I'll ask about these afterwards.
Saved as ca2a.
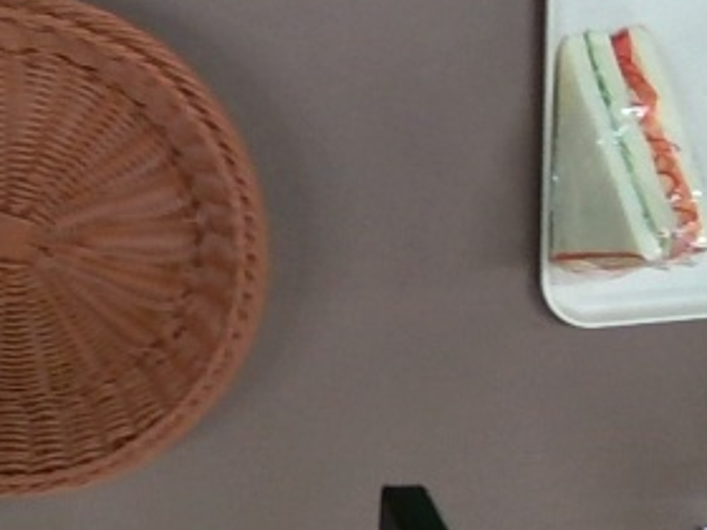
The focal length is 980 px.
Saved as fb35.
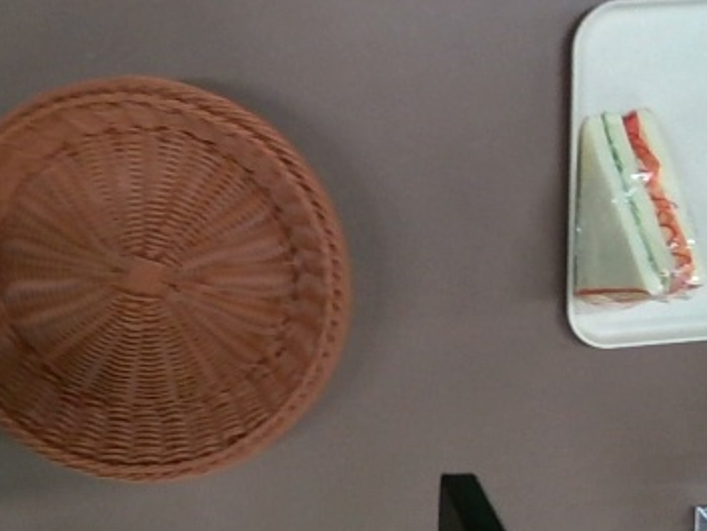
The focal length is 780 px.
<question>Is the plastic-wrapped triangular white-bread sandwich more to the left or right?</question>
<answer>right</answer>
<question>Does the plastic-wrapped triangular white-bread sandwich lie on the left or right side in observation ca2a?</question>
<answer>right</answer>
